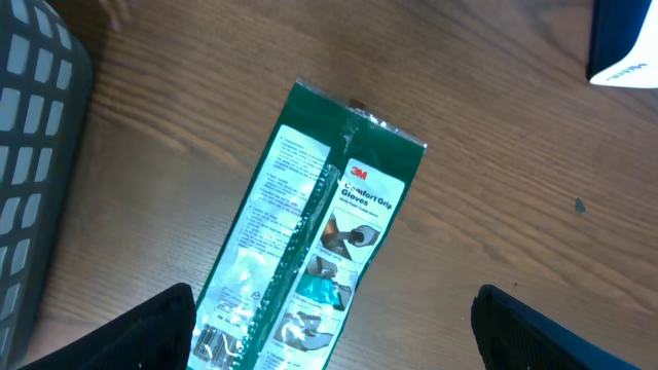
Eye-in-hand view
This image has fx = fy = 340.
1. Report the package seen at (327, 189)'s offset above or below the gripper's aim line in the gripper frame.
Go 66 mm down.
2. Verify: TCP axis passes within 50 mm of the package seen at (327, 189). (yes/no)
no
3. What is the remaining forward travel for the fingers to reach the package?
It's 202 mm.
